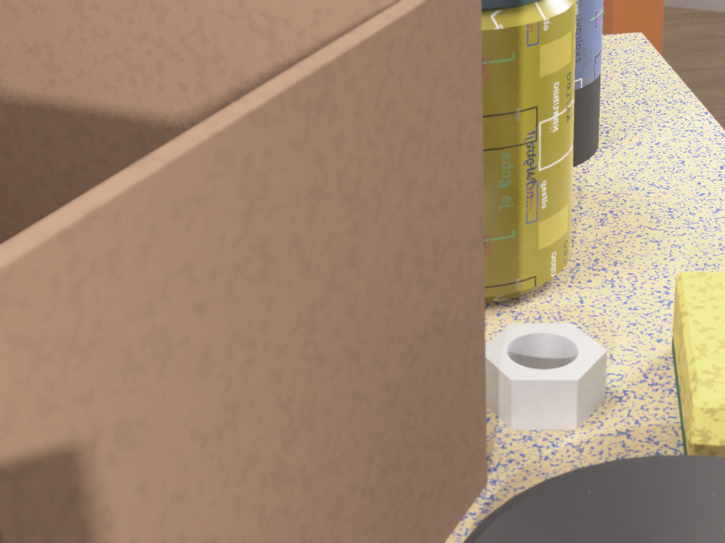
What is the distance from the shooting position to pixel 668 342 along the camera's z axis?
1.671 ft

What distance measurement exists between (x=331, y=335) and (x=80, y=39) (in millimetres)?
164

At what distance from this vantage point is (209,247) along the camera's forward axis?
0.869ft

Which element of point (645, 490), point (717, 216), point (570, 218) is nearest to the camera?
point (645, 490)

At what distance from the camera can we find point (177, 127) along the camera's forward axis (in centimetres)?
42.5

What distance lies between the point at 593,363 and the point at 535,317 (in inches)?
2.89

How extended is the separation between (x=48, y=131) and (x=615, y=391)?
21.8 cm

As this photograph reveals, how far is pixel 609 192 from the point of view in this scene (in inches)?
24.89

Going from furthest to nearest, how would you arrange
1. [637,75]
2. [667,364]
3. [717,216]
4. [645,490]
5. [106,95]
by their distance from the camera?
[637,75] → [717,216] → [667,364] → [106,95] → [645,490]

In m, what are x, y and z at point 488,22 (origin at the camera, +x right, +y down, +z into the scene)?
(0.045, -0.090, 0.486)

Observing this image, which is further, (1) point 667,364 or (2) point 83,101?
(1) point 667,364

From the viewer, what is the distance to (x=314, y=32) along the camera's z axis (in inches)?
15.16

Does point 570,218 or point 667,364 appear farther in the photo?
point 570,218

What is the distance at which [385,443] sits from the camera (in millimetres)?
358

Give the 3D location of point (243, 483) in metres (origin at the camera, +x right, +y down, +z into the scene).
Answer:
(-0.026, 0.046, 0.294)

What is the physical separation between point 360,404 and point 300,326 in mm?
44

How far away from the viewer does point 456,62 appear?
1.165 ft

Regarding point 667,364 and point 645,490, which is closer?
point 645,490

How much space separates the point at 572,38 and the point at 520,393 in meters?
0.146

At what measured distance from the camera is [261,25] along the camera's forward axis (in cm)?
39.3

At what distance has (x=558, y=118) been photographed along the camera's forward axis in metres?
0.518

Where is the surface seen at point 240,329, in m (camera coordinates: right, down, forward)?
(-0.025, 0.012, 0.281)

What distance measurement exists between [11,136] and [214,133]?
224 mm
